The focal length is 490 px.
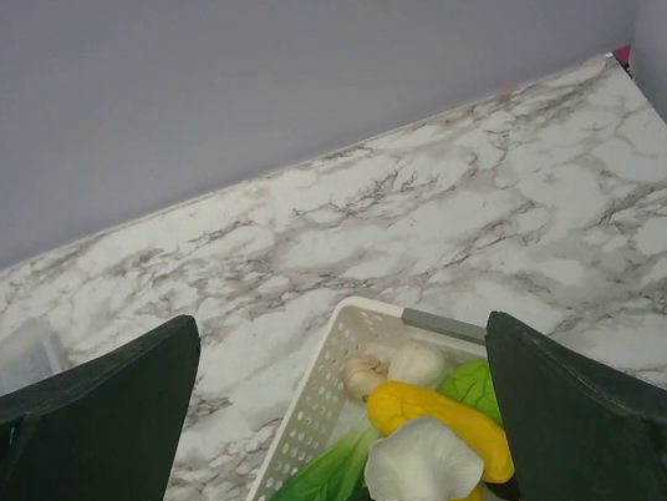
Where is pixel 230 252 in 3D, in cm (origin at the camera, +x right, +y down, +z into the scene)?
(-13.8, 0.3, 67.0)

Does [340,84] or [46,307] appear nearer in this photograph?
[340,84]

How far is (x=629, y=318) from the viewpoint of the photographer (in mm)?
442

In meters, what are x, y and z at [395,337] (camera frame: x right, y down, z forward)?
(0.060, 0.084, 0.470)

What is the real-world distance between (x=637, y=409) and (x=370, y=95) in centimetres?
62.6

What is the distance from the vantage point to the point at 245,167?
2.396 ft

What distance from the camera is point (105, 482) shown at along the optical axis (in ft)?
0.31

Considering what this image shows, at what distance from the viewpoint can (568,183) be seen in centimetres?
54.3

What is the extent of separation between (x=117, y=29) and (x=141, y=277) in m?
0.32

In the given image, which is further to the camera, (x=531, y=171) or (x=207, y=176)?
(x=207, y=176)

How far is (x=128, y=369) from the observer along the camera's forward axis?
0.11 meters

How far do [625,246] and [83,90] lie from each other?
0.64m

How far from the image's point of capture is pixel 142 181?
72.9 cm

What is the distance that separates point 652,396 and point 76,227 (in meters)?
0.85

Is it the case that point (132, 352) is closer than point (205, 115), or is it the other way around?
point (132, 352)

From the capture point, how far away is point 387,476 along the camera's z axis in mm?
332

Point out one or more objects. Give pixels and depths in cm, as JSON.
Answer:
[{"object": "mushroom", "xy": [422, 459], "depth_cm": 32.5}, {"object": "basket", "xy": [314, 409], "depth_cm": 45.0}]

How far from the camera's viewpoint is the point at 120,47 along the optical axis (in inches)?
22.26
